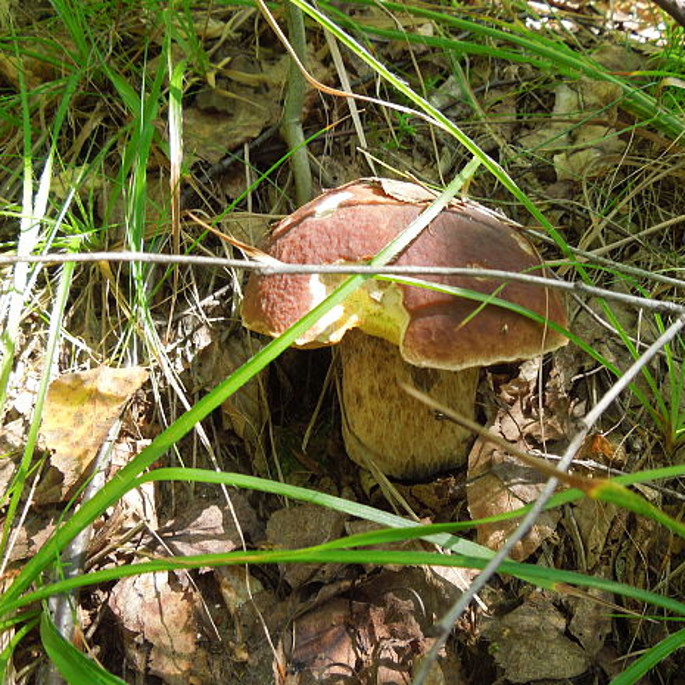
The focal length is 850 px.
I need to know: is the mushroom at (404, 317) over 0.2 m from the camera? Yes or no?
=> Yes.
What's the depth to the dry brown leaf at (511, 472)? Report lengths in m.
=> 0.311 m.
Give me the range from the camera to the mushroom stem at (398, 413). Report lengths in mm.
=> 314 mm.
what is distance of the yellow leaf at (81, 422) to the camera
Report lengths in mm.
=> 307 mm.
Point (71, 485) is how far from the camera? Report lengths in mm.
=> 307 mm.
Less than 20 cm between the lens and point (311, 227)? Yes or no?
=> No.
